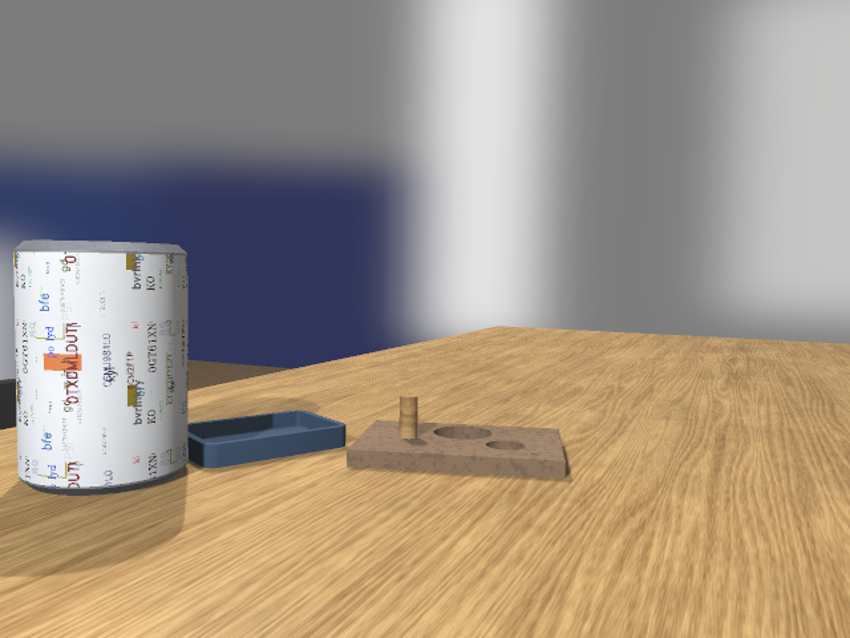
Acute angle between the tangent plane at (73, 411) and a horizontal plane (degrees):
90
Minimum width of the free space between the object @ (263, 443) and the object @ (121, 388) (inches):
0.2
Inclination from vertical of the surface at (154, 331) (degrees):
0
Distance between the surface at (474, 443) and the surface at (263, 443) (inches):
4.3
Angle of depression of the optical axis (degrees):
4
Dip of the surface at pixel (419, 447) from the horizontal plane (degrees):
2
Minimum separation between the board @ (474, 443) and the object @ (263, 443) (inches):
0.4
